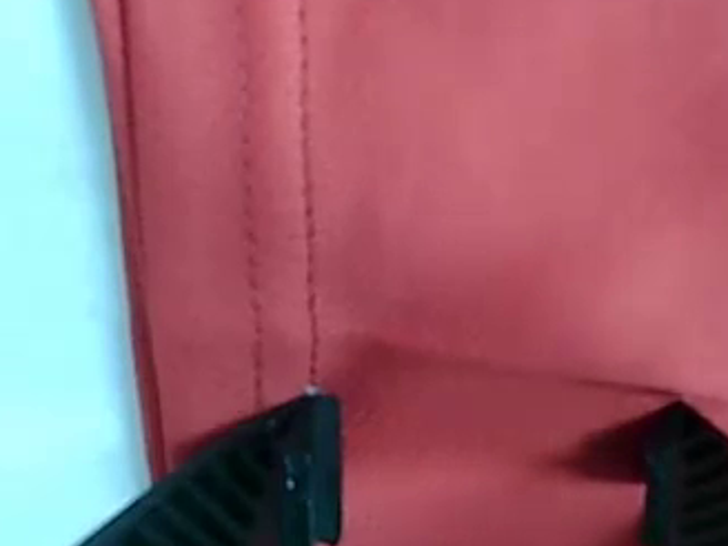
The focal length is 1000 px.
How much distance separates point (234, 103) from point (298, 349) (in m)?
0.029

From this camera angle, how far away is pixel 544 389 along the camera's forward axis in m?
0.120

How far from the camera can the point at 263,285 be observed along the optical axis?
0.114 meters

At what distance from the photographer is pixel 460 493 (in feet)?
0.411

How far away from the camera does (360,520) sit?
126 millimetres

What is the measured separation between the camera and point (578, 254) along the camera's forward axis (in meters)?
0.113

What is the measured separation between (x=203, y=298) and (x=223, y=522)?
26mm

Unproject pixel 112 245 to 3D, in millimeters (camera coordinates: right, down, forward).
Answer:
(-29, -3, 115)

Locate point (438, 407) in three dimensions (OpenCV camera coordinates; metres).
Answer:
(0.009, 0.016, 0.121)

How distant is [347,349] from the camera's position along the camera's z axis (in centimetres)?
11.8

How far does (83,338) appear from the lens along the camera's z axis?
0.120m

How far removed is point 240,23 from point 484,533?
0.227 ft

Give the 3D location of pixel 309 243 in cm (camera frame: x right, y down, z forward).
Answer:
(-0.6, -0.3, 11.2)

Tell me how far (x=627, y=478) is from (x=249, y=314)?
0.167 ft

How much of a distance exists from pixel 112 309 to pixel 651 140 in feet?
0.212

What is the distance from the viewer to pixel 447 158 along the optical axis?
110 mm

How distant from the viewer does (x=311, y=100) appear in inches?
4.21
